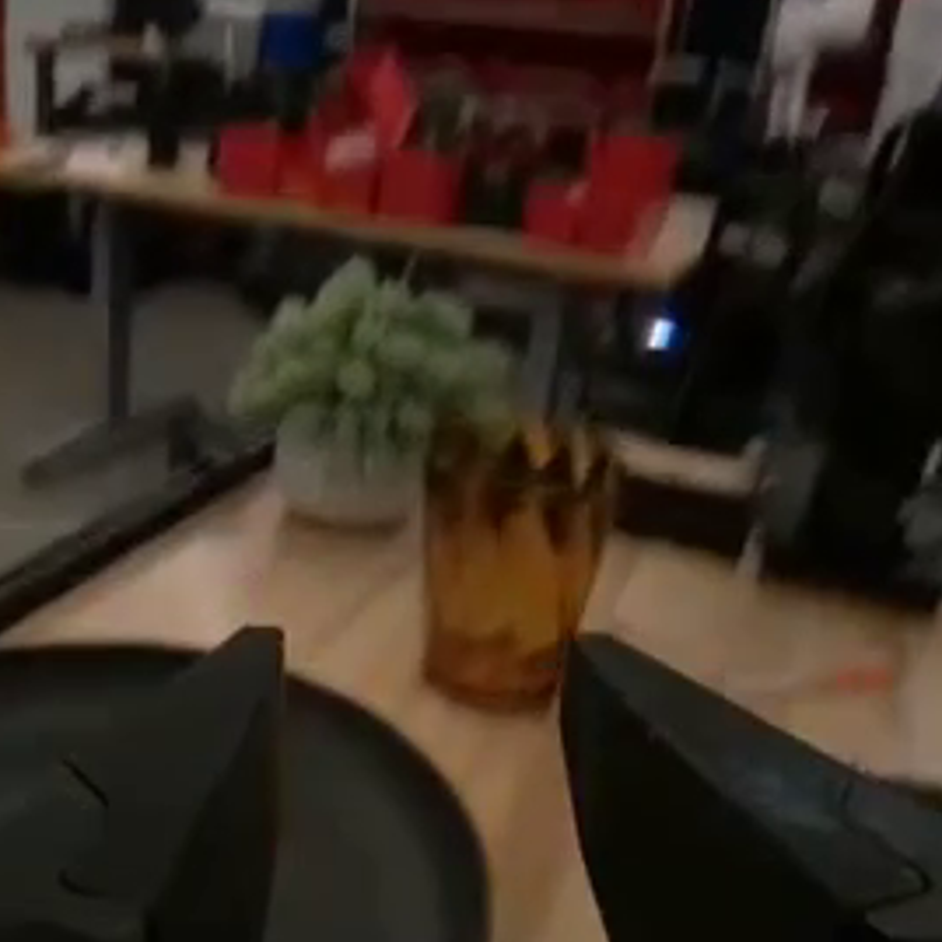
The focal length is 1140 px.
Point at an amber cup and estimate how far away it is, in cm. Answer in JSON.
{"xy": [516, 488], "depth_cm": 46.4}
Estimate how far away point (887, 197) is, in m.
0.485
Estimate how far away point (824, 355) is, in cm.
63.4
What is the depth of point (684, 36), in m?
3.788
